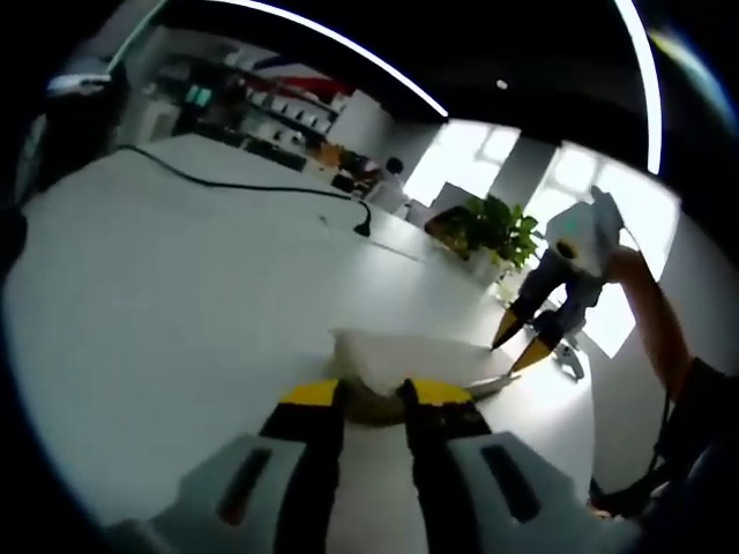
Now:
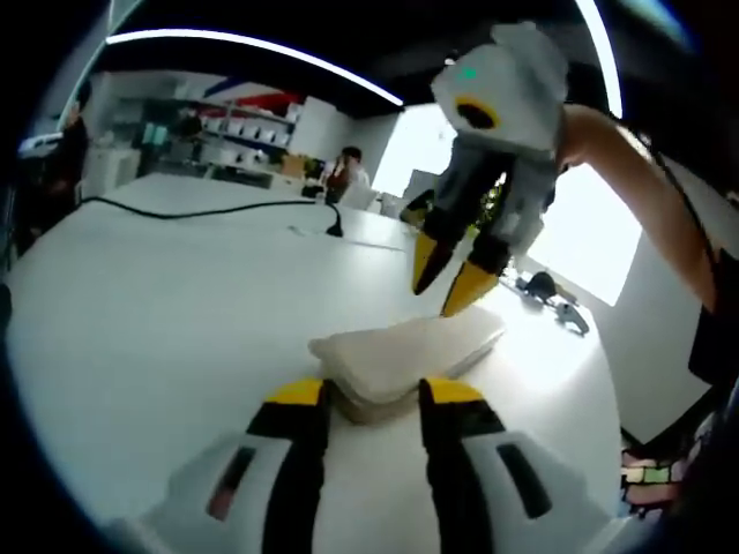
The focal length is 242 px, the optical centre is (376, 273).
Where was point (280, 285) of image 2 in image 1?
[304, 275]
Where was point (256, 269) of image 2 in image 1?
[283, 254]
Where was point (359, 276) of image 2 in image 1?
[380, 281]
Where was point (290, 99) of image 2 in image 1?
[337, 88]
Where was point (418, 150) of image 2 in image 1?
[454, 164]
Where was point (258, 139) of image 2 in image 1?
[299, 120]
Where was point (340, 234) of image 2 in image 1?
[366, 234]
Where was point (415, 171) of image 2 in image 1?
[447, 184]
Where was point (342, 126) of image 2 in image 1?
[383, 125]
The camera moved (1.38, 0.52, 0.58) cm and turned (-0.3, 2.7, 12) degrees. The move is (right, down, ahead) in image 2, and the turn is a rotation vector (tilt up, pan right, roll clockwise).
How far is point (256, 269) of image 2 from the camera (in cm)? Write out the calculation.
Match in image 1: (283, 254)
Lens distortion: too large to triangulate
Estimated depth ~ 23.5 cm
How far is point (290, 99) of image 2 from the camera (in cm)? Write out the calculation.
Match in image 1: (337, 88)
Lens distortion: too large to triangulate
Estimated depth ~ 359.5 cm
